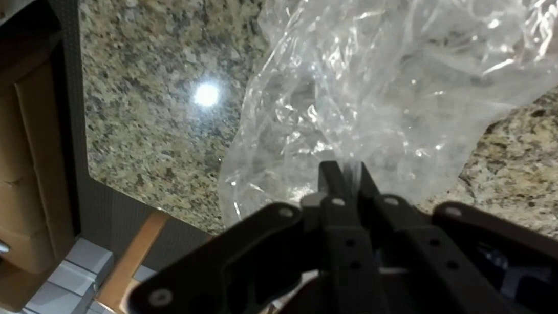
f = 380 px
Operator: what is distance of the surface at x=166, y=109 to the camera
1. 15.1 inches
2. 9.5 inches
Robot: 1. 15.1 inches
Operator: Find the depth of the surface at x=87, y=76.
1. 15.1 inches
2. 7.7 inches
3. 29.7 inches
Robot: 1. 15.1 inches
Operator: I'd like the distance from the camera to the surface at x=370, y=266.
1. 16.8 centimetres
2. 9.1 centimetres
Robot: 2. 9.1 centimetres
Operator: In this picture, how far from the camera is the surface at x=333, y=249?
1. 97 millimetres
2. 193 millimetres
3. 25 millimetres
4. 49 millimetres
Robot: 1. 97 millimetres
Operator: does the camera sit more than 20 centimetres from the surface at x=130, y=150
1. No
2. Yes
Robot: 2. Yes
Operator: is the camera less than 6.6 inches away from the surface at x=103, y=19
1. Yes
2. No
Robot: 2. No
